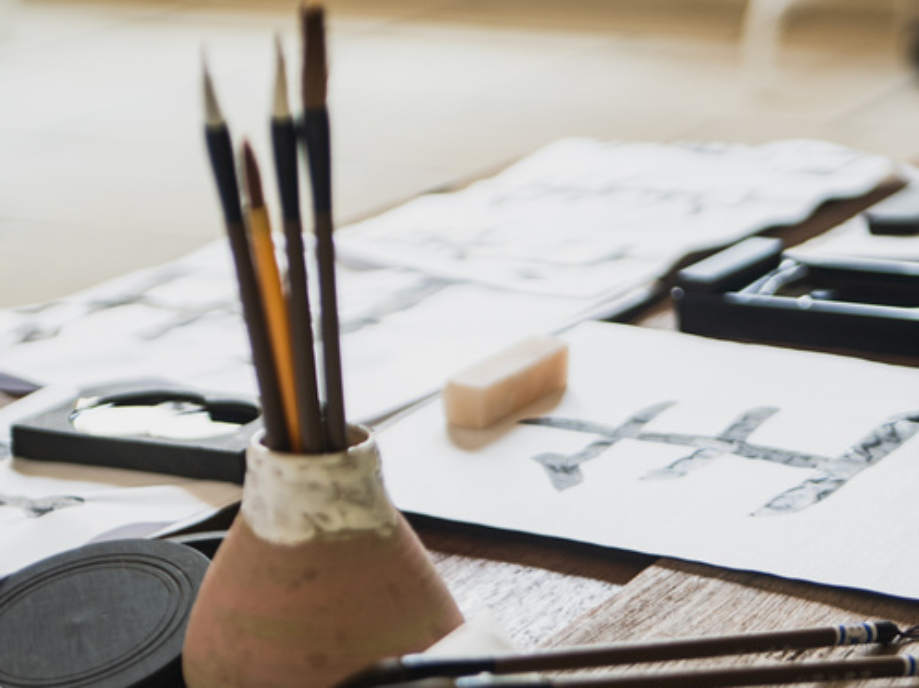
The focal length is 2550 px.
Q: the depth at the brush with silver ferrule seen at 670,679 (cm)? No need to be exact. Number only.
A: 90
Q: If you stretched a string from the brush with silver ferrule seen at 670,679 straight to the yellow calligraphy brush seen at 270,294, how long would it be (cm)? No need to be exact. Number only.
A: 20
Q: Is the yellow calligraphy brush seen at 270,294 farther from the camera than the black ink tray seen at 829,299, or is it the other way around?
A: black ink tray
